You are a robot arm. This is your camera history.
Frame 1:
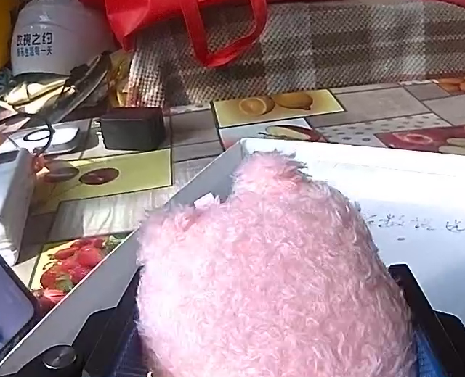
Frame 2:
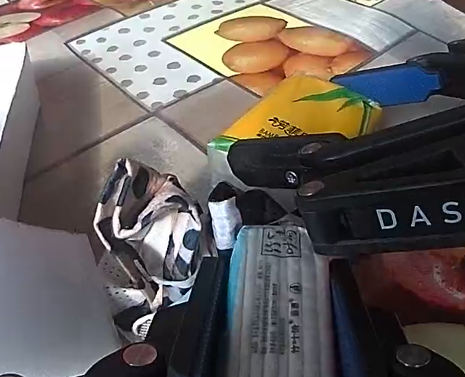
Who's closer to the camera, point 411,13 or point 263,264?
point 263,264

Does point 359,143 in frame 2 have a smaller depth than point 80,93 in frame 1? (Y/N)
Y

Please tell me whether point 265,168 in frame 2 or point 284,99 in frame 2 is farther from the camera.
point 284,99 in frame 2

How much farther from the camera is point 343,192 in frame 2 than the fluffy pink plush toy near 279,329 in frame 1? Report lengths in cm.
2.7

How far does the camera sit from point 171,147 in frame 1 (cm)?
49.4

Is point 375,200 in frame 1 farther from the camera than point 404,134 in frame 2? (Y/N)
Y

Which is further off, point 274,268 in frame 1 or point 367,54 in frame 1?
point 367,54 in frame 1

